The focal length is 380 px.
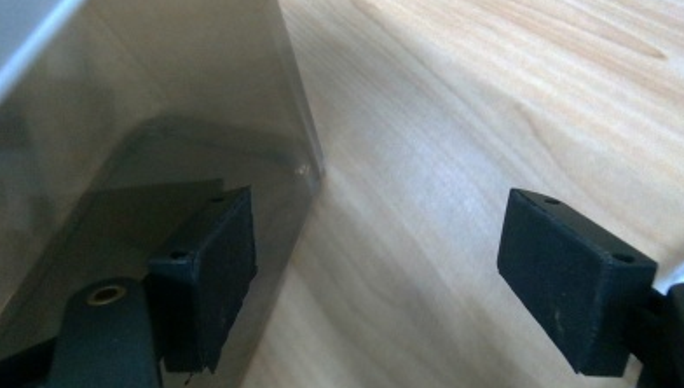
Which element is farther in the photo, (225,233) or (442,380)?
(442,380)

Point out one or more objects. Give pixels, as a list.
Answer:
- wall (145, 117)

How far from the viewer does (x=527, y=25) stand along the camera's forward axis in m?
0.18

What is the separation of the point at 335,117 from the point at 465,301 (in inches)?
3.96

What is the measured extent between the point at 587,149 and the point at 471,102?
0.05 meters

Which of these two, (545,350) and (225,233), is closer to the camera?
(225,233)

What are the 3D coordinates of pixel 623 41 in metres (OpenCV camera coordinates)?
(0.124, -0.067, 0.167)

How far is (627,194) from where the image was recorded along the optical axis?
0.450 ft

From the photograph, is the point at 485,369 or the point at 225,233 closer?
the point at 225,233

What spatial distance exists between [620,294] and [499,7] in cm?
17.0

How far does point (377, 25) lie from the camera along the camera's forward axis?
205mm

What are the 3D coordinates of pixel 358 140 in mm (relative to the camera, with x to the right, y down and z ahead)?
(8, -24, 174)

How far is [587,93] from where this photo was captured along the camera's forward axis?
0.523 feet

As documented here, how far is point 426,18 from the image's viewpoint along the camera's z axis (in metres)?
0.20

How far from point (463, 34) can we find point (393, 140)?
2.76 inches

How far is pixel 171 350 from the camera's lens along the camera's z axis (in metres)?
0.07

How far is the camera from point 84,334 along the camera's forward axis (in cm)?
5.4

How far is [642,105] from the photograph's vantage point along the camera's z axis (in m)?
0.15
